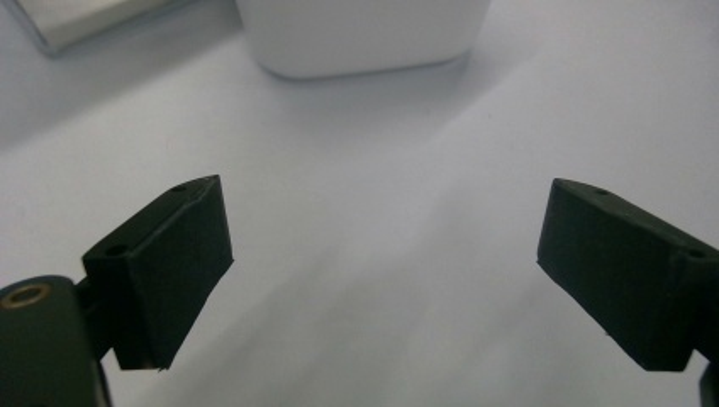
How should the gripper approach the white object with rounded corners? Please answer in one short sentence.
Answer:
The gripper should approach it slowly and close gently to avoid knocking or scratching it.
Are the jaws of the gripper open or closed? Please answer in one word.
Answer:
Open
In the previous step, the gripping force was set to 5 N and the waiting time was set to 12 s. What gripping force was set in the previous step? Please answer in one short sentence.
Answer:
The gripping force was set to 5 N.
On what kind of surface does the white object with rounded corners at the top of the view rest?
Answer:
The white object rests on a plain, pale surface.
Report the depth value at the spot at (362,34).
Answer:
Its depth is about 6.6 in.
